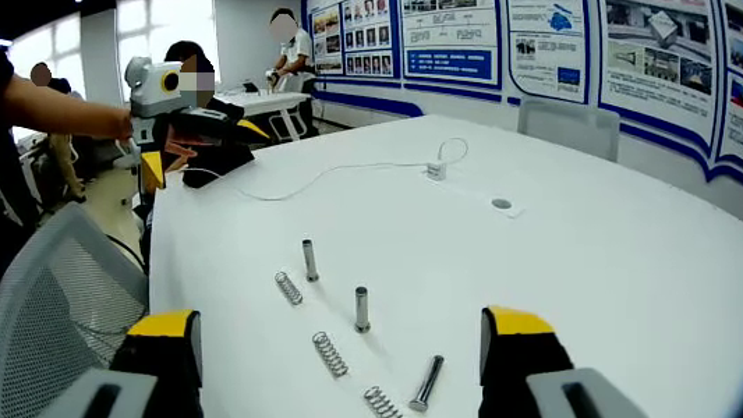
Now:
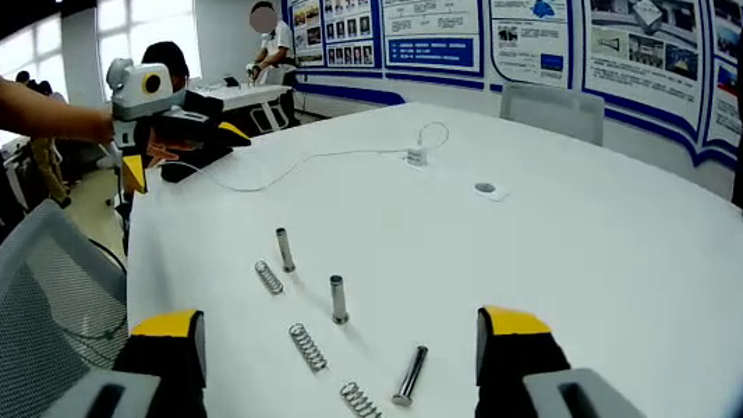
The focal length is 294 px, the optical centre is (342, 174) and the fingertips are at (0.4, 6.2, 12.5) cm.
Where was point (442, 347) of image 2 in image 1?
[456, 356]
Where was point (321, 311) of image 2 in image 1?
[343, 320]
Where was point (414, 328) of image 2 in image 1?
[431, 336]
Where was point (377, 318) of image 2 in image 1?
[397, 327]
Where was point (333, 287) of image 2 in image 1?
[358, 298]
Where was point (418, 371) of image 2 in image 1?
[435, 379]
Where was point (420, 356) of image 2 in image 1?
[436, 365]
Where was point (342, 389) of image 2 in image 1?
[365, 392]
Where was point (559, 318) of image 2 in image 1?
[571, 330]
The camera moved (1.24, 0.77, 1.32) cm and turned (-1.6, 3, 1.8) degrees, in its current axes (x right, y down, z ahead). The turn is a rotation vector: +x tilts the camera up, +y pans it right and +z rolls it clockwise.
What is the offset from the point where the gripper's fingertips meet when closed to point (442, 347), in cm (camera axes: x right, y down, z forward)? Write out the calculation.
Match in image 1: (456, 356)
Lens distortion: too large to triangulate
Estimated depth: about 22.6 cm
Right of the camera: about 9.2 cm
Down from the camera: about 16.1 cm
From the fingertips = (right, down, depth) - fingertips = (9.2, 16.1, 22.6) - (0.4, 6.2, 12.5) = (8.8, 9.9, 10.1) cm
Would the fingertips close on that exact spot? no
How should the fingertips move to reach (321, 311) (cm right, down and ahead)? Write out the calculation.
Match in image 1: (343, 320)
Lens distortion: too large to triangulate
Estimated depth: about 28.3 cm
Right of the camera: about -2.3 cm
Down from the camera: about 14.4 cm
From the fingertips = (right, down, depth) - fingertips = (-2.3, 14.4, 28.3) - (0.4, 6.2, 12.5) = (-2.7, 8.2, 15.8) cm
Would the fingertips close on that exact spot? no
